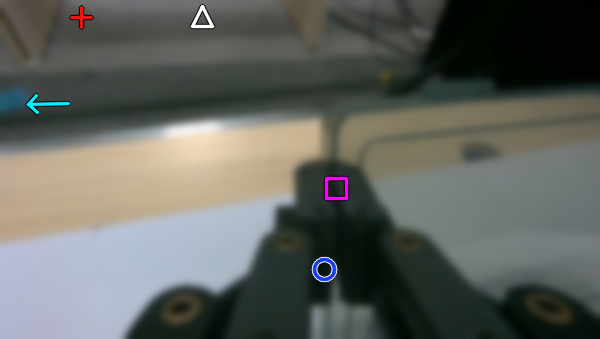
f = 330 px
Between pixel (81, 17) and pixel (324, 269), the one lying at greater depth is pixel (81, 17).
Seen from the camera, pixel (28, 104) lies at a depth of 1.130 meters.
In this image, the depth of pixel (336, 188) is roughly 0.093 meters.
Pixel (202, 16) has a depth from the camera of 1.347 meters.
